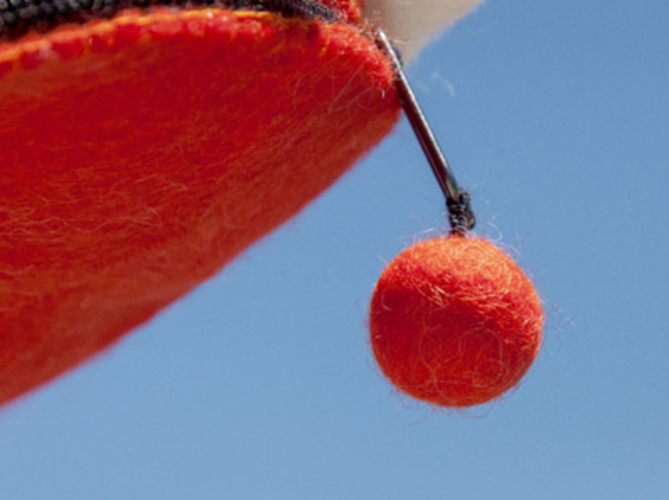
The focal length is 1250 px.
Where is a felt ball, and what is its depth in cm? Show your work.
Pixel: (455, 322)
Edges: (374, 292), (536, 352)
Span in pixels = sqrt((536 - 374)^2 + (352 - 292)^2) = 173 px
True span ≈ 2.0 cm
Depth = focal length * true span / span in pixels = 1250 * 2.0 / 173 = 14.5 cm
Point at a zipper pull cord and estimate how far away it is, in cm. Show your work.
Pixel: (430, 145)
Edges: (378, 29), (467, 231)
Span in pixels = sqrt((467 - 378)^2 + (231 - 29)^2) = 221 px
True span ≈ 2.6 cm
Depth = focal length * true span / span in pixels = 1250 * 2.6 / 221 = 14.7 cm
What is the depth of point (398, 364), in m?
0.14
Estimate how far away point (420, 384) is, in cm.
14.4
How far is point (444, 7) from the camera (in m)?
0.15
